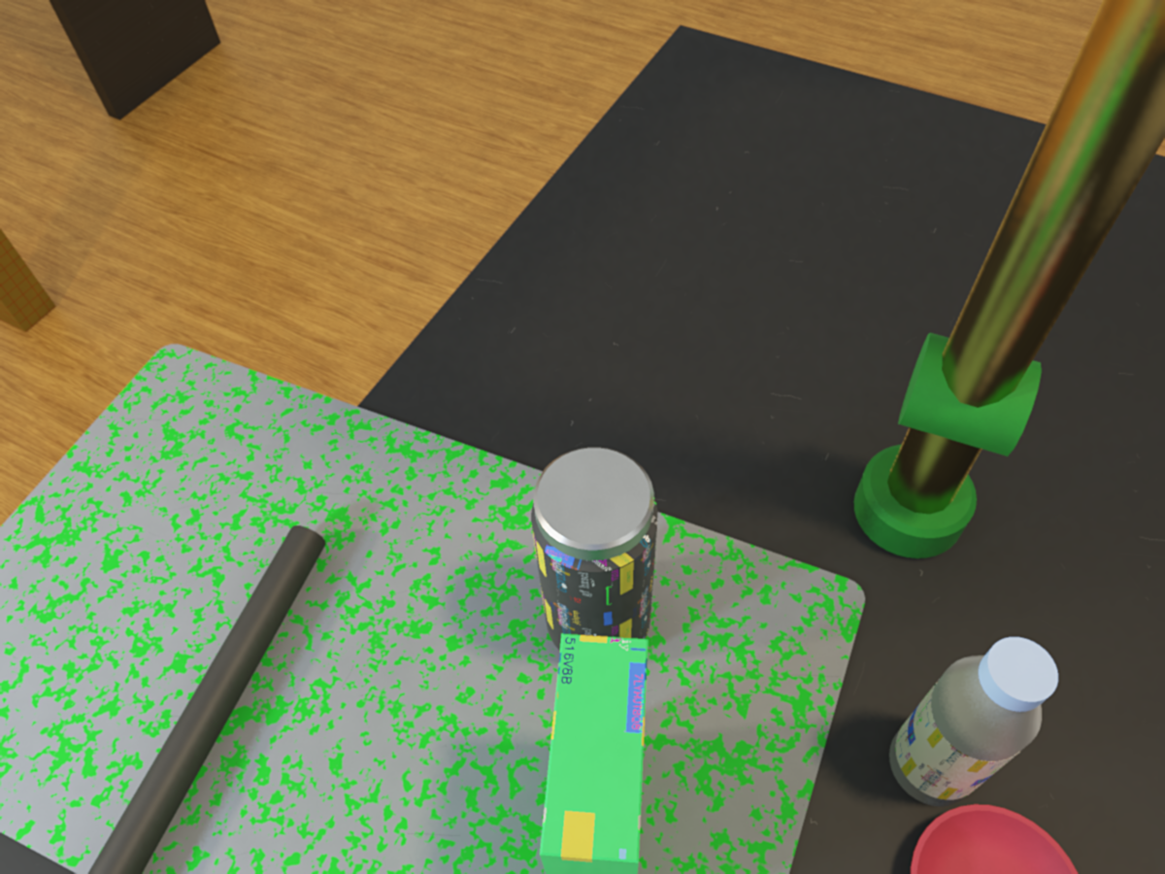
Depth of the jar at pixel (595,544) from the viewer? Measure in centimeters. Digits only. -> 44.8
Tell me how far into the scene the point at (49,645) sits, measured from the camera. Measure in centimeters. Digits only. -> 59.0
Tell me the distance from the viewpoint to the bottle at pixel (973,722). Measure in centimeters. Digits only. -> 43.6
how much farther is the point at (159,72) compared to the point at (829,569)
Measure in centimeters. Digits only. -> 167.0
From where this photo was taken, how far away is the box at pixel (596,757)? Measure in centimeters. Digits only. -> 37.8
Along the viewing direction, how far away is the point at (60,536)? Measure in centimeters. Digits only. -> 63.6
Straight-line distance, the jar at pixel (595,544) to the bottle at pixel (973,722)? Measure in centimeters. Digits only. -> 19.5
